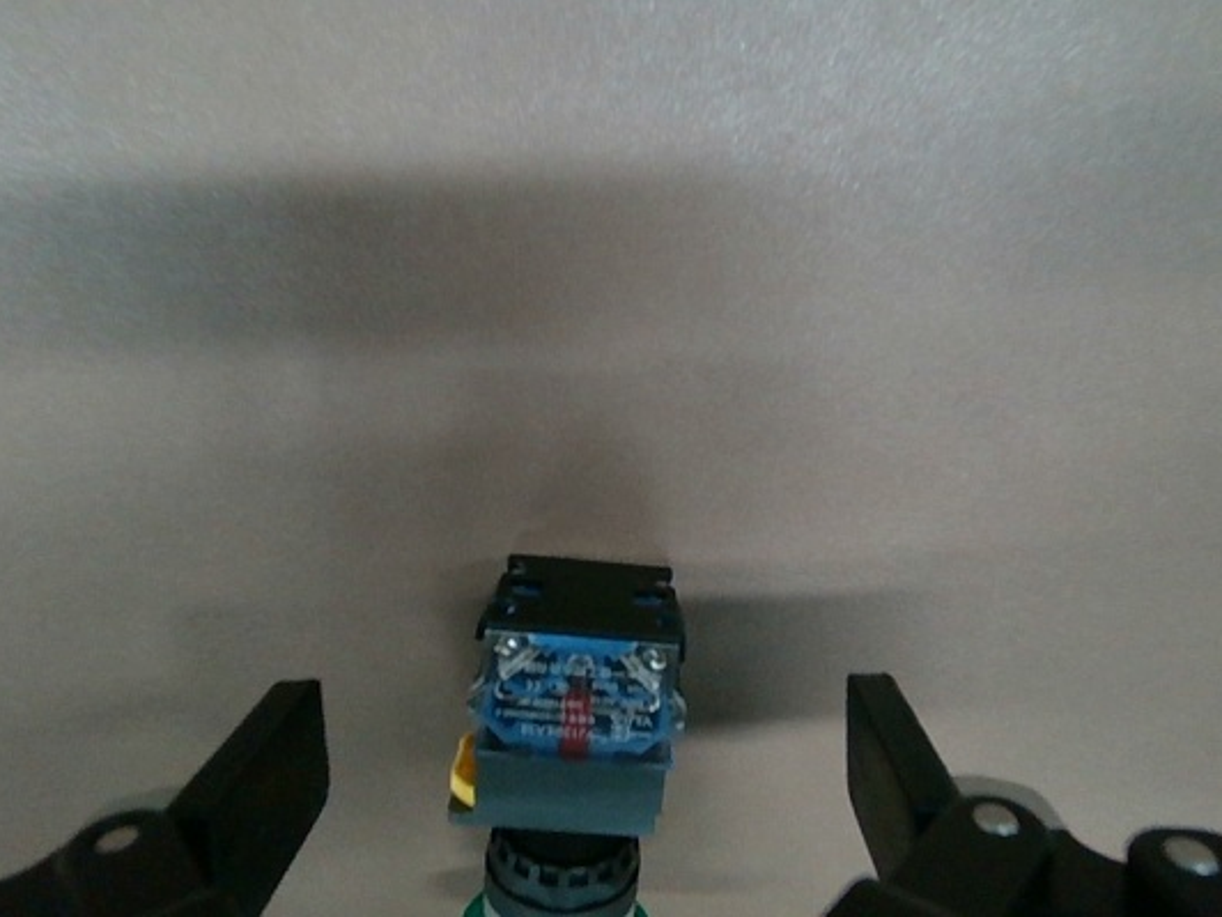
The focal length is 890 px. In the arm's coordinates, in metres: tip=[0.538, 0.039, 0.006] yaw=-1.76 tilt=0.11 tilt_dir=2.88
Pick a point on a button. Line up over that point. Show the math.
Button: at (575, 718)
Going straight down, the gripper lands at: (585, 692)
Error right in the picture ≈ 0.000 m
Error up in the picture ≈ 0.010 m (as if seen from straight overhead; perspective puts the point's pixel below the landing spot)
Picture right, in the arm's axes = (cos(yaw), sin(yaw)) = (cos(-1.76), sin(-1.76)) = (-0.188, -0.982)
Picture up, in the arm's axes = (-sin(yaw), cos(yaw)) = (0.982, -0.188)
Move = error right · picture right + error up · picture up = 0.000 · (-0.188, -0.982) + 0.010 · (0.982, -0.188) = (0.010, -0.002) m
Target = tip + move = (0.538, 0.039) + (0.010, -0.002) = (0.548, 0.037) m
Length of the move = √(0.010² + (-0.002)²) = 0.010 m
Lined up already (within 0.02 m)? 0.010 < 0.02, so yes
